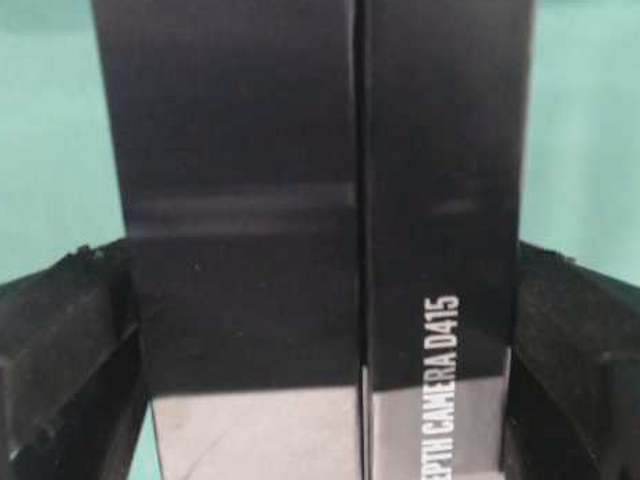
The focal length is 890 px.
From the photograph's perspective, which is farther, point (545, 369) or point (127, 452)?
point (127, 452)

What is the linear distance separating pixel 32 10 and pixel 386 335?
0.189 metres

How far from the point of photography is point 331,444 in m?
0.130

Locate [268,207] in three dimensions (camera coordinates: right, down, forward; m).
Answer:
(-0.007, -0.004, 0.114)

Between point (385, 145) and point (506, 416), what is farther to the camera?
point (506, 416)

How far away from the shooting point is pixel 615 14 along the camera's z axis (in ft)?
0.940

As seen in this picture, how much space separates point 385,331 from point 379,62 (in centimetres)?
3.8

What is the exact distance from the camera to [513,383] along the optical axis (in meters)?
0.138

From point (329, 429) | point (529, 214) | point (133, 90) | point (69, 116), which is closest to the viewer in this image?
point (133, 90)

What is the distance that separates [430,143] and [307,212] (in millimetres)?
18

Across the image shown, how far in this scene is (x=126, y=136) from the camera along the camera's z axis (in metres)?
0.108

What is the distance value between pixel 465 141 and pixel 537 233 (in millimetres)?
218

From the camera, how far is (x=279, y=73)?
4.19 inches

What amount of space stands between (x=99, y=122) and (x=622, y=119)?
0.175 m

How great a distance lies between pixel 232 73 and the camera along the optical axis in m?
0.106

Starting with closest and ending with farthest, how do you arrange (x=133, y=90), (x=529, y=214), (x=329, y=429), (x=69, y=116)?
(x=133, y=90), (x=329, y=429), (x=69, y=116), (x=529, y=214)

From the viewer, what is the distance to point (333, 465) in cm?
13.2

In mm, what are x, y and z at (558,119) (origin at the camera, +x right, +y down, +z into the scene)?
(81, -41, 302)

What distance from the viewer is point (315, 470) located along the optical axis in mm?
132

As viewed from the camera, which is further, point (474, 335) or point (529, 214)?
point (529, 214)

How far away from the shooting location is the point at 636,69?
0.970 feet

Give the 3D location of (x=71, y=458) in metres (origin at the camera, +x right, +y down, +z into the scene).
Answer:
(-0.036, 0.031, 0.129)

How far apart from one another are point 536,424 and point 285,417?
1.47 inches
